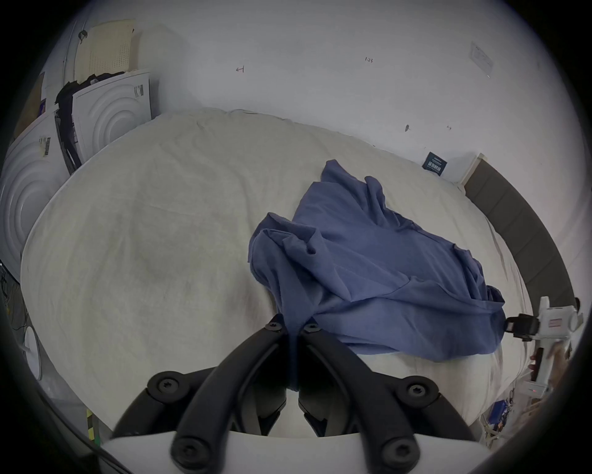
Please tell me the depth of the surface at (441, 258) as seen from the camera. Around 11.7in.
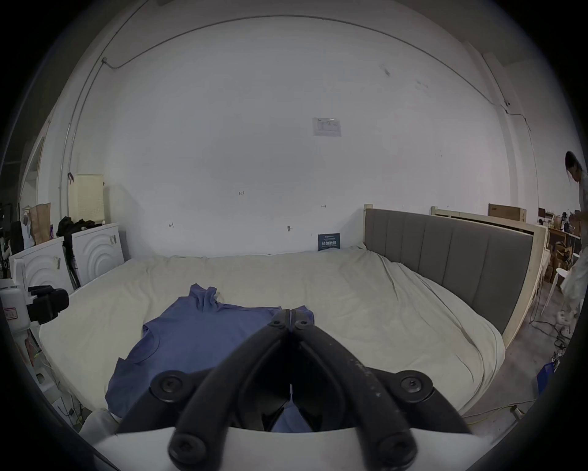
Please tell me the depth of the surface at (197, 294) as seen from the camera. Around 23.6in.
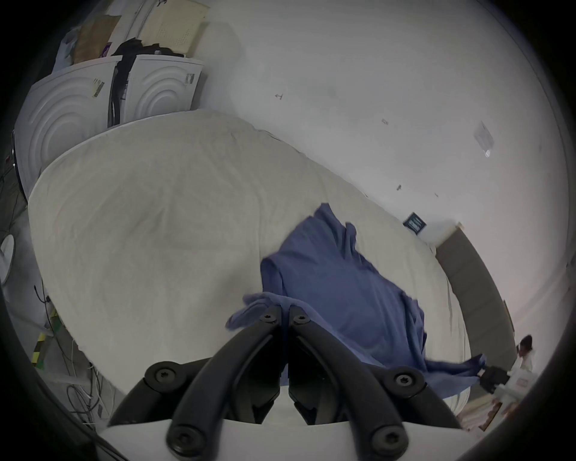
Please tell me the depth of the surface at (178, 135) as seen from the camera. Around 19.4in.
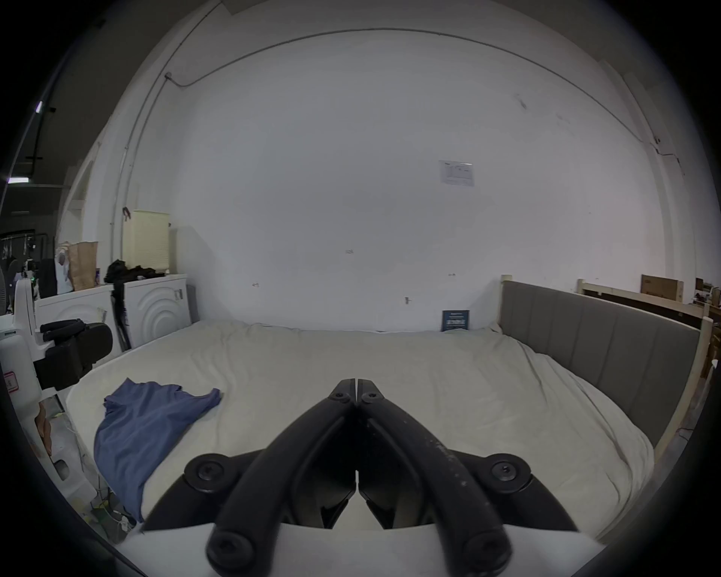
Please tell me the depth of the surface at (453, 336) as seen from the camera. Around 41.4in.
